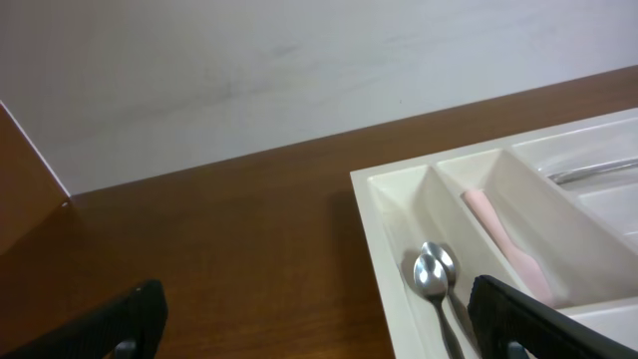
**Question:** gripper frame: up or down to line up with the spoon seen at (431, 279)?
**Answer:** down

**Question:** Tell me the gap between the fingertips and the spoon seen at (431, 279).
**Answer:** 20.6 cm

